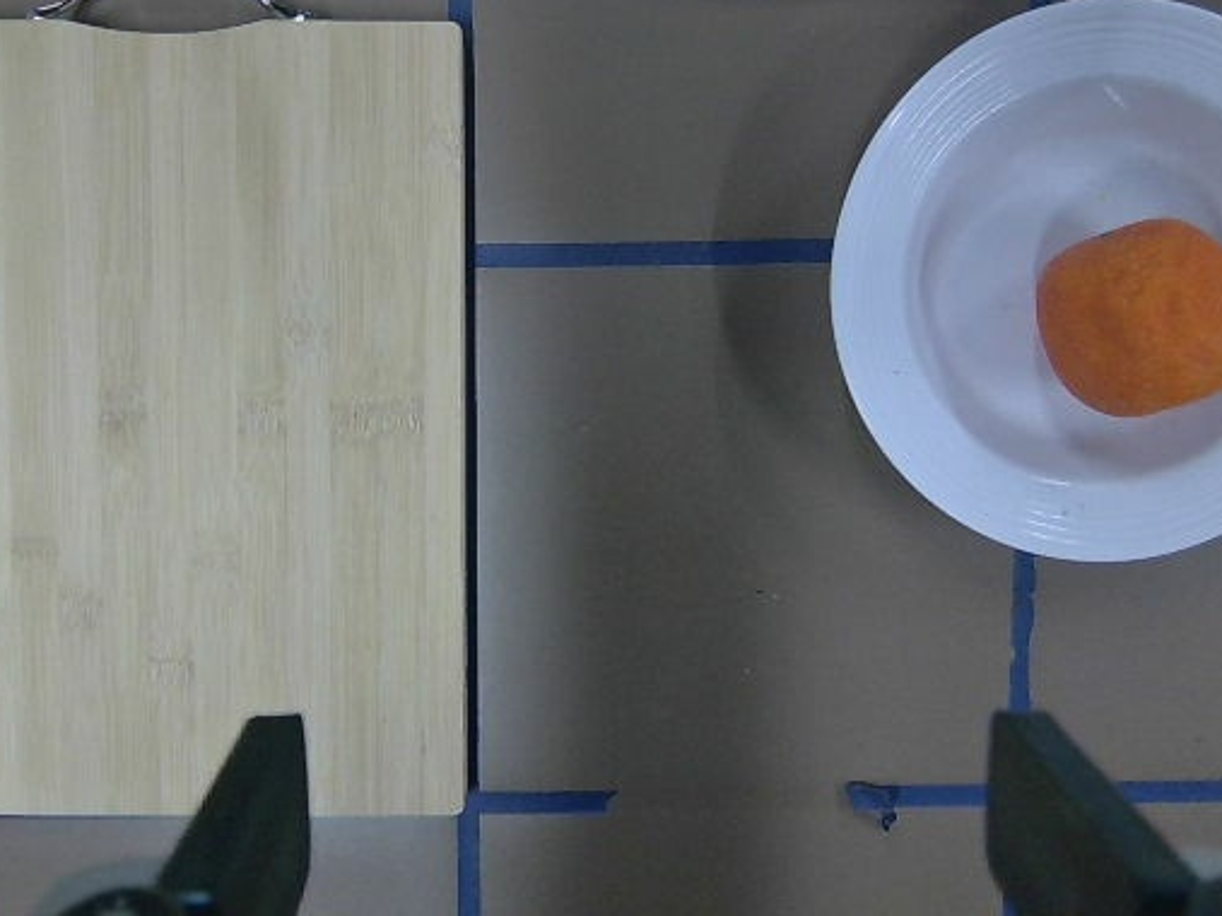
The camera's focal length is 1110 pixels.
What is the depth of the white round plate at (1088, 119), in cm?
43.6
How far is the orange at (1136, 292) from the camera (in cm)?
40.6
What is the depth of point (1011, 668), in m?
0.48
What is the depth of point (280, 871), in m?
0.13
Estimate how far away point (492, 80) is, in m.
0.46
